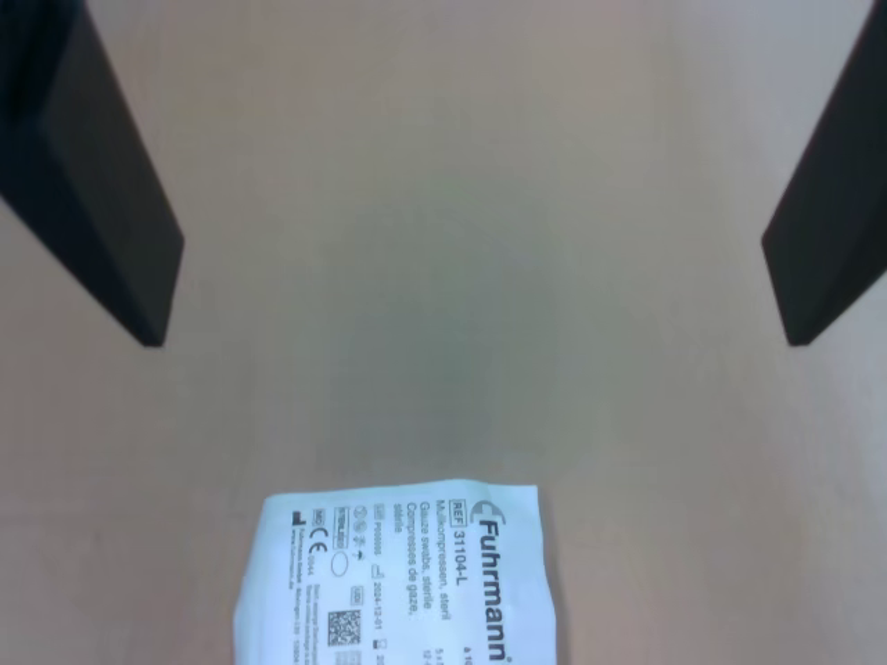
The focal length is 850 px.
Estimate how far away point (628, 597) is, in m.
0.251
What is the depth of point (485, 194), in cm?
32.4
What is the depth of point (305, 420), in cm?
27.2
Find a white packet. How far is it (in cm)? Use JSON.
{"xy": [413, 574], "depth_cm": 21.7}
